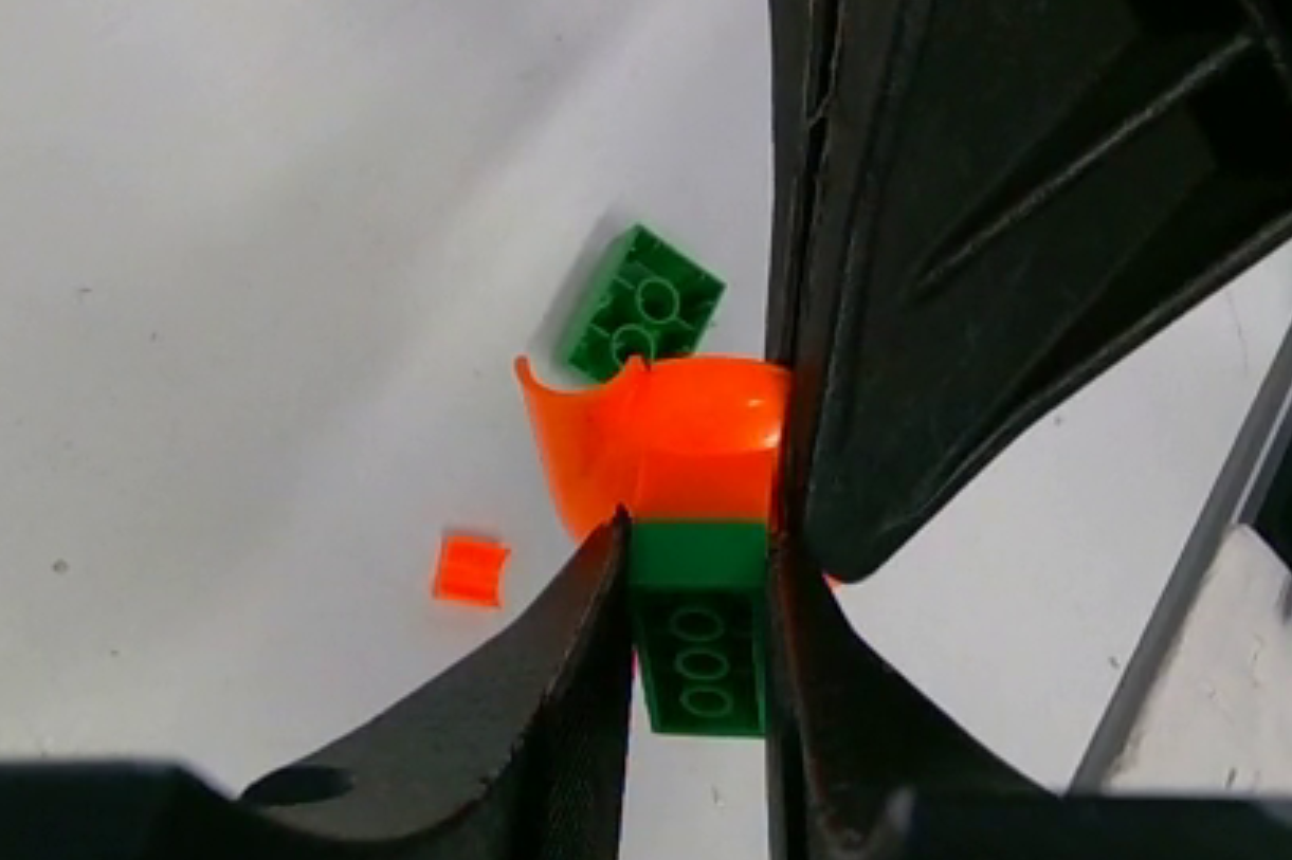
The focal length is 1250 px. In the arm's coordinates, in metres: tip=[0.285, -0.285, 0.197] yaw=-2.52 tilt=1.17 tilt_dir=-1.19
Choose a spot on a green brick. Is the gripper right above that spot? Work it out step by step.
Green brick: at (649, 303)
Spot straight below the gripper: (363, 622)
Offset right in the image ≈ 0.070 m
Offset up in the image ≈ 0.090 m
Image right, in the arm's axes = (cos(yaw), sin(yaw)) = (cos(-2.52), sin(-2.52)) = (-0.813, -0.582)
Image up, in the arm's axes = (-sin(yaw), cos(yaw)) = (0.582, -0.813)
Move = offset right × image right + offset up × image up = 0.070 × (-0.813, -0.582) + 0.090 × (0.582, -0.813) = (-0.005, -0.114) m
Goal = tip + move = (0.285, -0.285) + (-0.005, -0.114) = (0.280, -0.399) m
Length of the move = √((-0.005)² + (-0.114)²) = 0.114 m
Lined up (within 0.02 m)? 0.114 ≥ 0.02, so no
